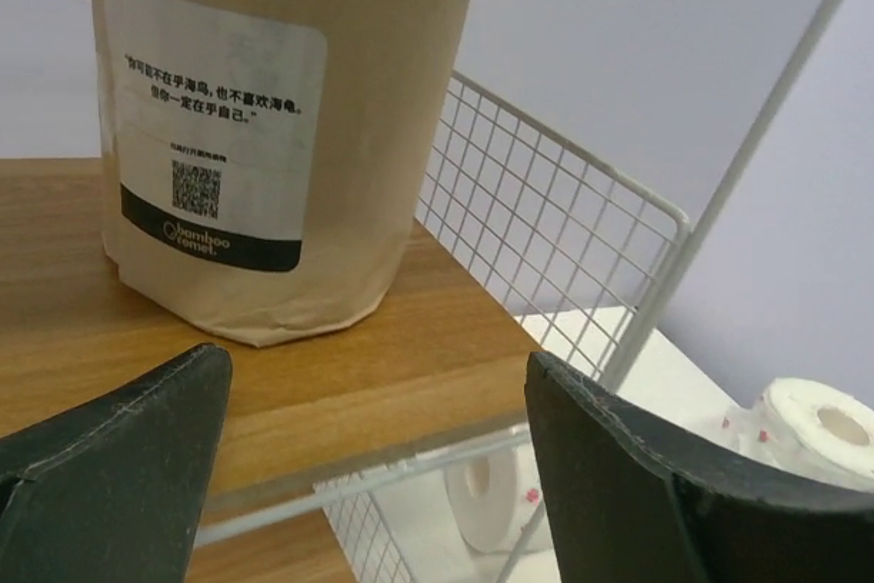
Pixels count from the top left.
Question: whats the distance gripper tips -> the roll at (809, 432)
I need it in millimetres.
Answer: 449 millimetres.

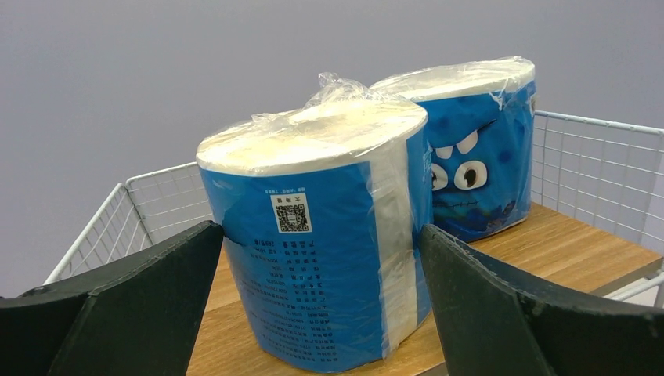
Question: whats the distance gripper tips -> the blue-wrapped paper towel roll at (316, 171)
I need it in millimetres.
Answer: 46 millimetres.

